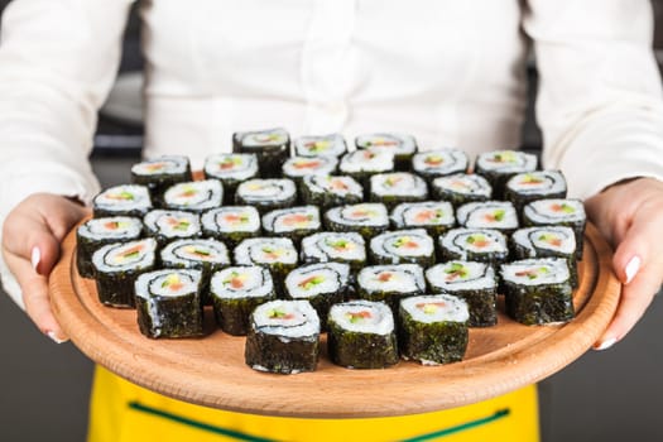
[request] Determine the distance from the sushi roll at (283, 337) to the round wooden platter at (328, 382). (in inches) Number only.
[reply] 1.3
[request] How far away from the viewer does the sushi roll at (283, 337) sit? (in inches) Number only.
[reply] 31.2
